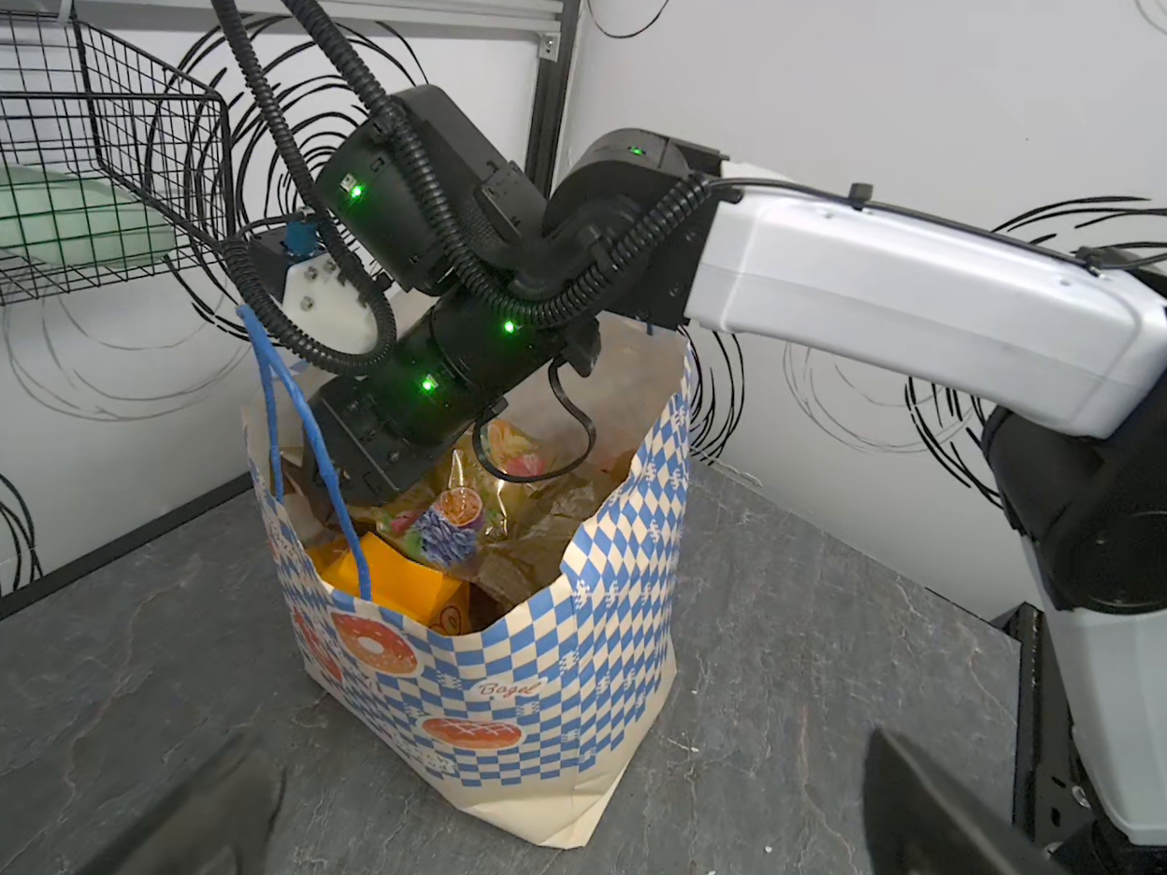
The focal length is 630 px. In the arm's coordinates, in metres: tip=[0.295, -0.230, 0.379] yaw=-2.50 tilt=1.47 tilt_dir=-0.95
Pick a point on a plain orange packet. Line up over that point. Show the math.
Plain orange packet: at (402, 579)
Spot straight below the gripper: below the image
Error right in the image ≈ -0.059 m
Error up in the image ≈ 0.181 m
Image right, in the arm's axes = (cos(yaw), sin(yaw)) = (cos(-2.50), sin(-2.50)) = (-0.801, -0.598)
Image up, in the arm's axes = (-sin(yaw), cos(yaw)) = (0.598, -0.801)
Move = error right × image right + error up × image up = -0.059 × (-0.801, -0.598) + 0.181 × (0.598, -0.801) = (0.155, -0.110) m
New position = tip + move = (0.295, -0.230) + (0.155, -0.110) = (0.450, -0.340) m
Distance to move = √(0.155² + (-0.110)²) = 0.190 m
Already lined up (within 0.02 m)? 0.190 ≥ 0.02, so no
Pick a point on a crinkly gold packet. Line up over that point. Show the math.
Crinkly gold packet: at (514, 499)
Spot straight below the gripper: below the image
Error right in the image ≈ -0.004 m
Error up in the image ≈ 0.262 m
Image right, in the arm's axes = (cos(yaw), sin(yaw)) = (cos(-2.50), sin(-2.50)) = (-0.801, -0.598)
Image up, in the arm's axes = (-sin(yaw), cos(yaw)) = (0.598, -0.801)
Move = error right × image right + error up × image up = -0.004 × (-0.801, -0.598) + 0.262 × (0.598, -0.801) = (0.160, -0.207) m
New position = tip + move = (0.295, -0.230) + (0.160, -0.207) = (0.455, -0.437) m
Distance to move = √(0.160² + (-0.207)²) = 0.262 m
Already lined up (within 0.02 m)? 0.262 ≥ 0.02, so no
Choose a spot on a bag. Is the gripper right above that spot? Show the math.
Bag: at (554, 665)
Spot straight below the gripper: below the image
Error right in the image ≈ 0.023 m
Error up in the image ≈ 0.139 m
Image right, in the arm's axes = (cos(yaw), sin(yaw)) = (cos(-2.50), sin(-2.50)) = (-0.801, -0.598)
Image up, in the arm's axes = (-sin(yaw), cos(yaw)) = (0.598, -0.801)
Move = error right × image right + error up × image up = 0.023 × (-0.801, -0.598) + 0.139 × (0.598, -0.801) = (0.065, -0.125) m
New position = tip + move = (0.295, -0.230) + (0.065, -0.125) = (0.360, -0.355) m
Distance to move = √(0.065² + (-0.125)²) = 0.141 m
Lined up (within 0.02 m)? 0.141 ≥ 0.02, so no
